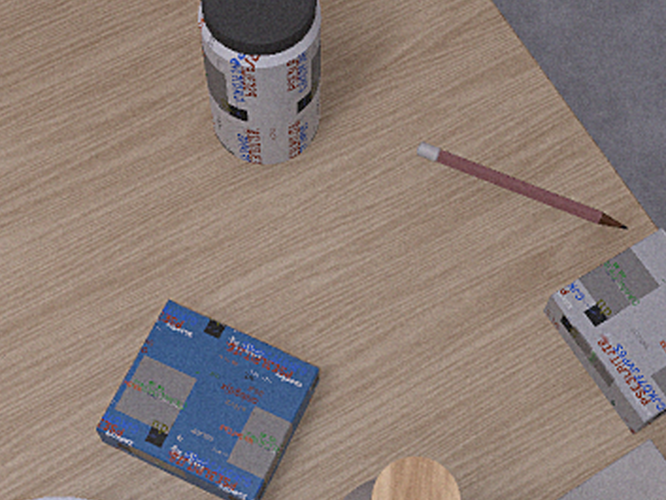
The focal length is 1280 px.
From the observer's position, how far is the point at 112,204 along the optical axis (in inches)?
28.65

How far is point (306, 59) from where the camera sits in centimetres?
64.8

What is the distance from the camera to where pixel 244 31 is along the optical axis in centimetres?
61.9

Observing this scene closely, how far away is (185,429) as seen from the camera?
0.650m

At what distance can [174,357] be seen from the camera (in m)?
0.664

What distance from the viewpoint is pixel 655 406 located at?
65.9cm

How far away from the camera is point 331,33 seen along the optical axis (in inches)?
30.50

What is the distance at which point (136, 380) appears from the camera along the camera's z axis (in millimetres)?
659
